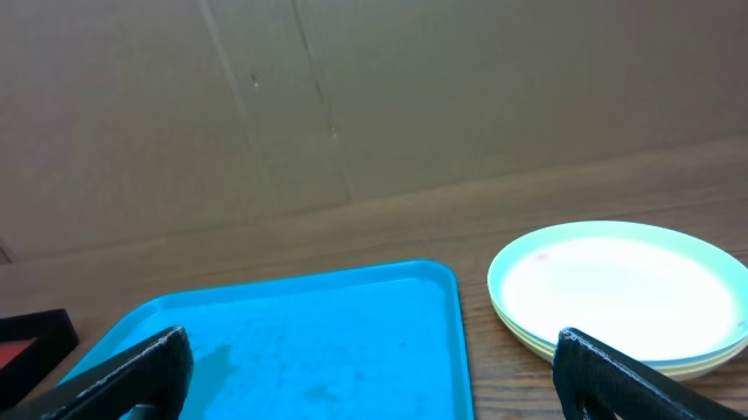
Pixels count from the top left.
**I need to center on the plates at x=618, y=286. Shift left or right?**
Right!

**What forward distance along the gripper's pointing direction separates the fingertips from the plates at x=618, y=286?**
It's 7.8 inches.

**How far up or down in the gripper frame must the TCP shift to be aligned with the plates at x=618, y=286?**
It's 4.9 inches down.

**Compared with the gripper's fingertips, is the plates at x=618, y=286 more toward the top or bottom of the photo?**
The plates at x=618, y=286 is closer to the top edge than the gripper's fingertips.

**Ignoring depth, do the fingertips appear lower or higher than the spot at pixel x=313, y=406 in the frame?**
In the frame, the fingertips appear higher than the spot at pixel x=313, y=406.

